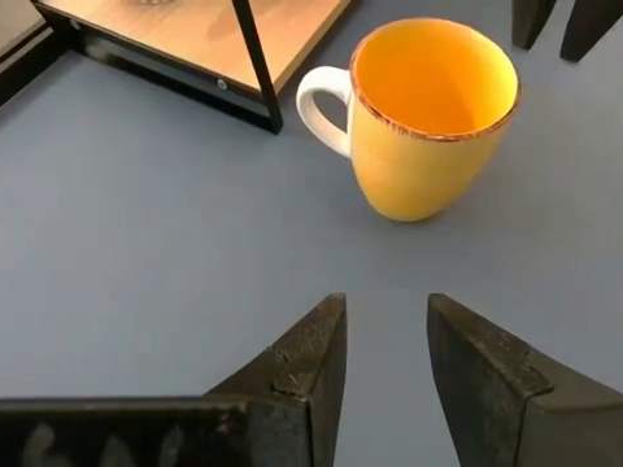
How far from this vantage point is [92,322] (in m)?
0.27

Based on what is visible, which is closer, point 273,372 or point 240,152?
point 273,372

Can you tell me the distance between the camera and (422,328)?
25.3 centimetres

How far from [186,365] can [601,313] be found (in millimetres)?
259

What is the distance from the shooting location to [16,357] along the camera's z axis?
0.26m

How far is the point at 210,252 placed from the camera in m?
0.28

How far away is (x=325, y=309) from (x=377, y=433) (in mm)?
166

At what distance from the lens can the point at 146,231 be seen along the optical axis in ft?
0.96

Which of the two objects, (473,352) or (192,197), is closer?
(473,352)

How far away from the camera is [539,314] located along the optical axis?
0.25 meters

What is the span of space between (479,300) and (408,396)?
0.08 metres

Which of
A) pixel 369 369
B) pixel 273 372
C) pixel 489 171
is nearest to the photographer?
pixel 273 372

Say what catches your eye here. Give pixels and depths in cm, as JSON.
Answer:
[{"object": "yellow-orange mug", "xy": [431, 117], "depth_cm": 24.2}, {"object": "black frame post", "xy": [256, 65], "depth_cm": 27.4}]

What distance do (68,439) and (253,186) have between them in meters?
0.28

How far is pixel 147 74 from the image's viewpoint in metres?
0.35

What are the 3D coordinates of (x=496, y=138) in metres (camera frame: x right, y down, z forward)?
(0.086, -0.045, 0.189)

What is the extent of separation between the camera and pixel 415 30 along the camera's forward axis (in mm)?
212

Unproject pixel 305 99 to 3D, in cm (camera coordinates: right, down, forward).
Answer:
(-0.3, -7.6, 24.1)
